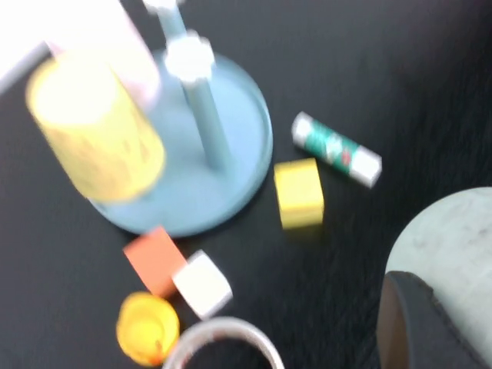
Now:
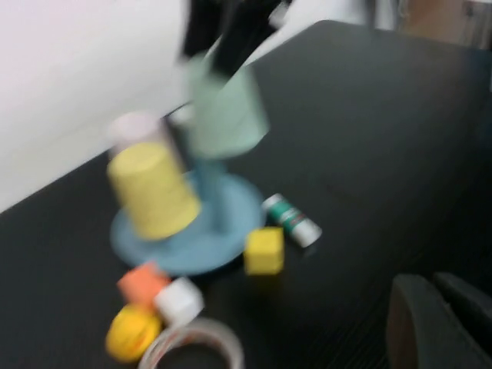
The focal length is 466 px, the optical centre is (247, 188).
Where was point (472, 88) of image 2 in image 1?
out of view
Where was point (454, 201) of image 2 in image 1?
out of view
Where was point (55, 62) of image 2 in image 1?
out of view
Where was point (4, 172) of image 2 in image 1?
out of view
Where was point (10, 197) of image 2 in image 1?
out of view
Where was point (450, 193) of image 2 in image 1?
out of view
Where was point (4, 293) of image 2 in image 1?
out of view
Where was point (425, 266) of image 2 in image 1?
out of view
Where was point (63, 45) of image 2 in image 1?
out of view
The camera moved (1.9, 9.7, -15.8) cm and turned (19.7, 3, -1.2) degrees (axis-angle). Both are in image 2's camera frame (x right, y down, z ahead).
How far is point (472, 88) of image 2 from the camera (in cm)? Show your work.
Match in image 1: out of view, so can't triangulate
Depth by eye ≈ 71.7 cm
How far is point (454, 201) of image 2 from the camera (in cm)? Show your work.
Match in image 1: out of view, so can't triangulate
Depth by eye ≈ 51.9 cm
